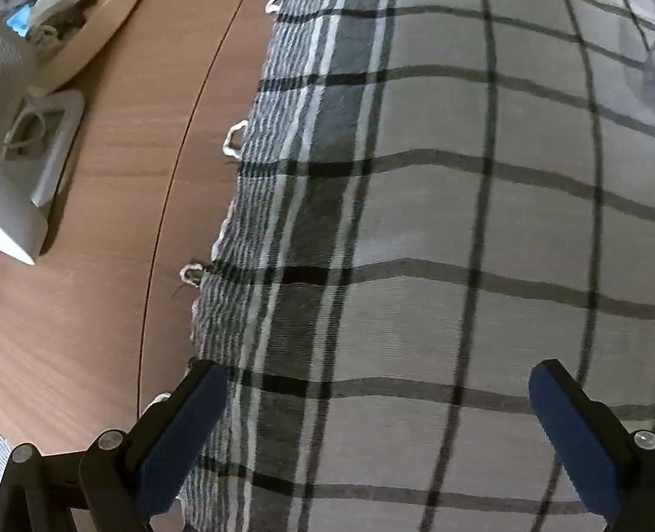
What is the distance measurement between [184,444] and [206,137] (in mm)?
174

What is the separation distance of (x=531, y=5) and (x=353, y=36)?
12.1 cm

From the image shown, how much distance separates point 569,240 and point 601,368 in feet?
0.215

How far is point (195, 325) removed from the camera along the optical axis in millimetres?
183

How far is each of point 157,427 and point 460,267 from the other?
0.444 feet

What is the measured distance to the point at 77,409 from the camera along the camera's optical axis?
20.5 centimetres

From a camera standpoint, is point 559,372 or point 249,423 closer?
point 559,372

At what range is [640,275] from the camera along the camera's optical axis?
0.448 feet

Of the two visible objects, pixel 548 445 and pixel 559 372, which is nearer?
pixel 559 372

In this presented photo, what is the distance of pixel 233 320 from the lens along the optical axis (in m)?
0.178

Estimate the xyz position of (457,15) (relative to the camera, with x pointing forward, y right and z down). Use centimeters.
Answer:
(17.5, 7.3, -15.1)

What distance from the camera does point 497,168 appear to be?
0.521ft

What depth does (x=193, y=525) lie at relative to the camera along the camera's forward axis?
0.561 feet

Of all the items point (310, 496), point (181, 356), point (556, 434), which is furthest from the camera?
point (181, 356)

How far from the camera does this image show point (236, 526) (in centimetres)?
16.4

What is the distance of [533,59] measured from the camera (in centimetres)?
16.2

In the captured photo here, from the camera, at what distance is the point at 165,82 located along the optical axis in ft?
0.724

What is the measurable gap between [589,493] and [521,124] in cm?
16.7

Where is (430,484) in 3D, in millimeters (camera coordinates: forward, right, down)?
(148, 45, 104)

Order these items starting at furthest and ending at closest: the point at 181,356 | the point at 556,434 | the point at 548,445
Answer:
the point at 181,356 > the point at 548,445 > the point at 556,434

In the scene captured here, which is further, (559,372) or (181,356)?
(181,356)

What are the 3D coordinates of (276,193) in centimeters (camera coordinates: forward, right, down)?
(17.9, -2.5, -3.6)

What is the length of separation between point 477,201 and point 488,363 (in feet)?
0.246
